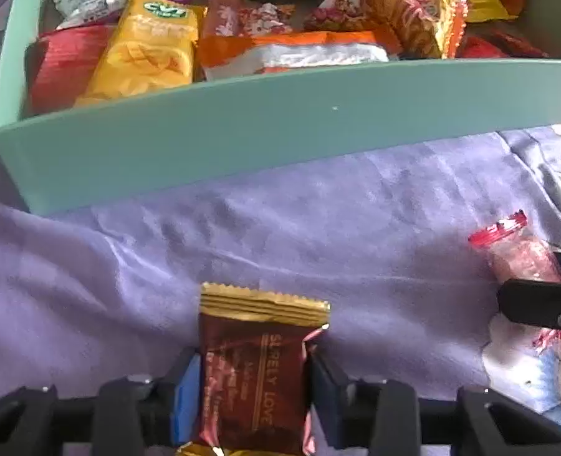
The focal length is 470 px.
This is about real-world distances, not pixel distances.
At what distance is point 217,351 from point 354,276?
7.3 cm

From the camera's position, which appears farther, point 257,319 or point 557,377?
point 557,377

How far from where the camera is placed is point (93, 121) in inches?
6.41

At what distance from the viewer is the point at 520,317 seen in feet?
0.561

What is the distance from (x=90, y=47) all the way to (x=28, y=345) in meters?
0.155

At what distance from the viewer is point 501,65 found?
0.678ft

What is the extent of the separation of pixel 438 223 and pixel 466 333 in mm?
56

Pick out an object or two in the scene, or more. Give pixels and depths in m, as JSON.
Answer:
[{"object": "teal box", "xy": [249, 140], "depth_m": 0.201}]

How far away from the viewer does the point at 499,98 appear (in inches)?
9.10

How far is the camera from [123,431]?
0.245ft

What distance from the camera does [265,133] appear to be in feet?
0.660

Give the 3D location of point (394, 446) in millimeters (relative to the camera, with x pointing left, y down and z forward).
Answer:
(-21, 38, 73)

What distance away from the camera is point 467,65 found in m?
0.201

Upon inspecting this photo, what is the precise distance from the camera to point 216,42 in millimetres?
228

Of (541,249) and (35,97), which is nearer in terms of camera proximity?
(541,249)

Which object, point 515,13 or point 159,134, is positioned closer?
point 159,134

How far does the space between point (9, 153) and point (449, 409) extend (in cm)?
17.3

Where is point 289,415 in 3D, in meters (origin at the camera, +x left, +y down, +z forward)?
(-0.003, 0.060, 0.141)
